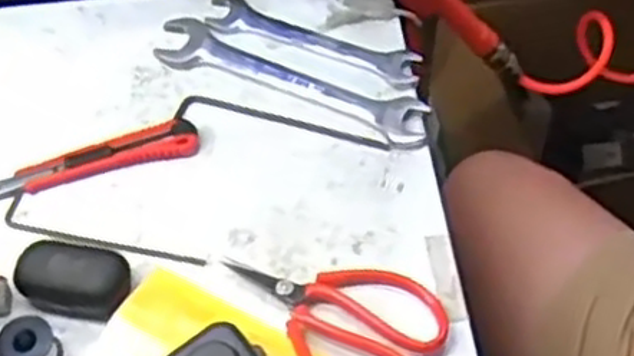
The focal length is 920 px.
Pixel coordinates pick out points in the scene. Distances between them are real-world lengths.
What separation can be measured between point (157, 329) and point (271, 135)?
14.8cm

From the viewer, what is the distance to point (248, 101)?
60.8cm

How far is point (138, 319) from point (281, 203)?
112mm

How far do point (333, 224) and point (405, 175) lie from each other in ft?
0.18

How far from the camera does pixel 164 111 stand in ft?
1.99

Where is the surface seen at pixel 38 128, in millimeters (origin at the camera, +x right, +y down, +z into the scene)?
(-181, -32, 599)

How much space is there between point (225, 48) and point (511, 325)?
0.888ft

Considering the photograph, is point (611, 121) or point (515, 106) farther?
point (611, 121)

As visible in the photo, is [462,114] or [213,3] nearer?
[213,3]

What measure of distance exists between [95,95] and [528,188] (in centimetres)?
32.2

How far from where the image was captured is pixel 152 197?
564 millimetres

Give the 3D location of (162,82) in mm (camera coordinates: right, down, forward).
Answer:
(-104, -64, 619)

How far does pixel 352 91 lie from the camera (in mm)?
612

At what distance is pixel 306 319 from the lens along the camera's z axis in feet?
1.68

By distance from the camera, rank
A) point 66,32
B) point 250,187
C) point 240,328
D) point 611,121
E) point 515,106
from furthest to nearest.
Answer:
1. point 611,121
2. point 515,106
3. point 66,32
4. point 250,187
5. point 240,328

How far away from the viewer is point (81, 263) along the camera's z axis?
0.51m

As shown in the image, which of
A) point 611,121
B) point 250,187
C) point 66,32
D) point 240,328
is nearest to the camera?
point 240,328

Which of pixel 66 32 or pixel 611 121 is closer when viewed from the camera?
pixel 66 32

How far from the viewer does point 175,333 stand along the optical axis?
51.5 cm

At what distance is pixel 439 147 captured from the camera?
1162mm

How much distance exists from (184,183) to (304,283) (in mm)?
102

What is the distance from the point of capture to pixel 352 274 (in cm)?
52.7

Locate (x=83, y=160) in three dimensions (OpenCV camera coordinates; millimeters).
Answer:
(-146, -11, 577)
